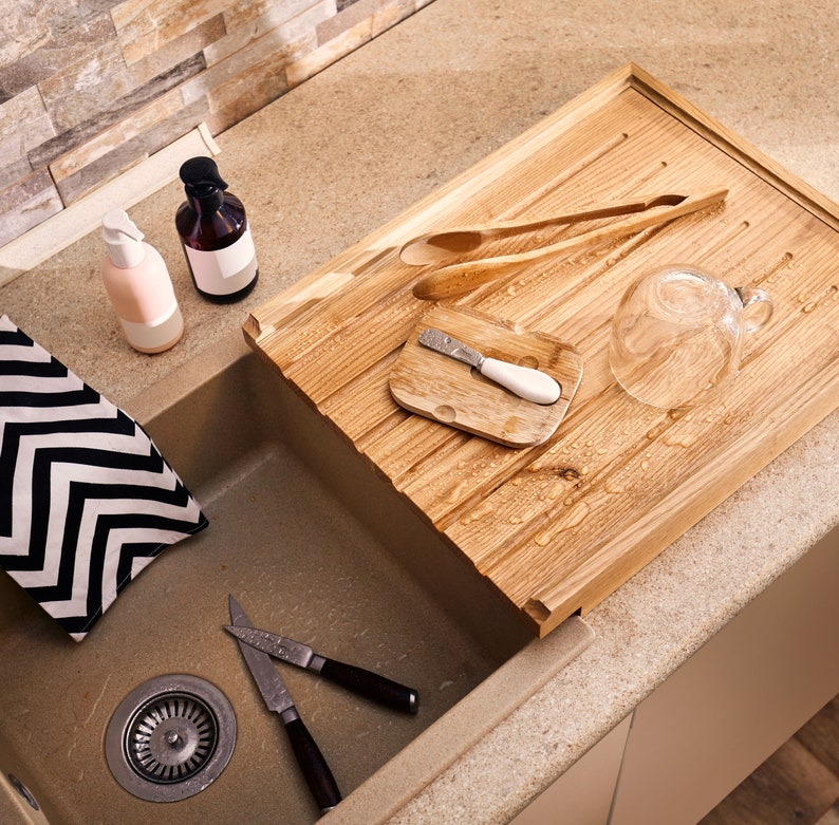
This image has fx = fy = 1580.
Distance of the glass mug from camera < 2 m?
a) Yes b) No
a
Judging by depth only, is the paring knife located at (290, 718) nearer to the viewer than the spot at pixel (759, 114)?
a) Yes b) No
a
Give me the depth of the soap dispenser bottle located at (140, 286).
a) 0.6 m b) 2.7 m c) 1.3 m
c
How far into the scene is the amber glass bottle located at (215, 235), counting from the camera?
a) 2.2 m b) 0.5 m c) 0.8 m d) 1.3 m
d
